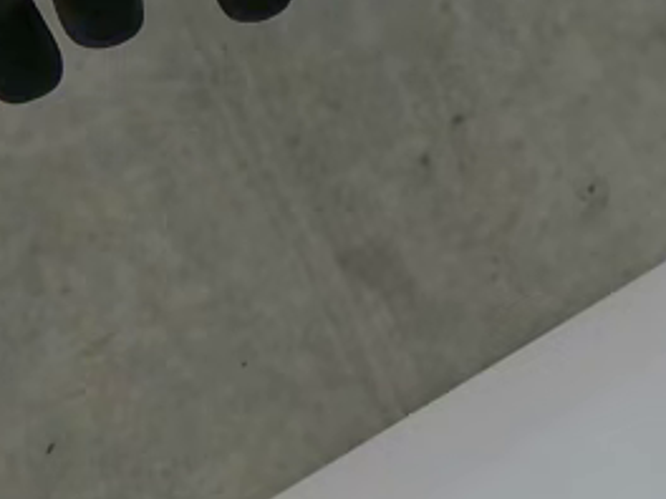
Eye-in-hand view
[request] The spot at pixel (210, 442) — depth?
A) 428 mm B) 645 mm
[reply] B
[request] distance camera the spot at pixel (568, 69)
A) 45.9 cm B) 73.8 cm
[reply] B
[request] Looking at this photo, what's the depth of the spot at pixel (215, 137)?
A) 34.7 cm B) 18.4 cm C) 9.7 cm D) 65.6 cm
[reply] D
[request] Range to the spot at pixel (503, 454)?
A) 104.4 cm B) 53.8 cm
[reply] B
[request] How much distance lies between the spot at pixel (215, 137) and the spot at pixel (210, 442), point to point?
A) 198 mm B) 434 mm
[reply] A
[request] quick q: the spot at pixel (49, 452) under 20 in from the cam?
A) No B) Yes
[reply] A
